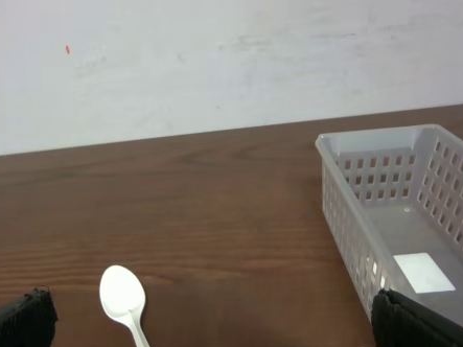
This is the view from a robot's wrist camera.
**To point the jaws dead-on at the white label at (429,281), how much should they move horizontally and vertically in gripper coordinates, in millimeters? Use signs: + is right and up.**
(189, -127)

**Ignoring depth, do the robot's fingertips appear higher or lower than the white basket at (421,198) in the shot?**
lower

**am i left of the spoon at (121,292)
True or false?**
false

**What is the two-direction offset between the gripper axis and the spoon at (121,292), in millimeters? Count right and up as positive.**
(-80, -151)

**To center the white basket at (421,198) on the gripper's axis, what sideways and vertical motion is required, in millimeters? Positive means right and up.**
(220, -91)

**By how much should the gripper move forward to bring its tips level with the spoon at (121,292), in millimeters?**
167

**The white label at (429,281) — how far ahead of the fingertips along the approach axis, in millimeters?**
154

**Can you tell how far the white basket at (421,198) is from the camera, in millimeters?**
350

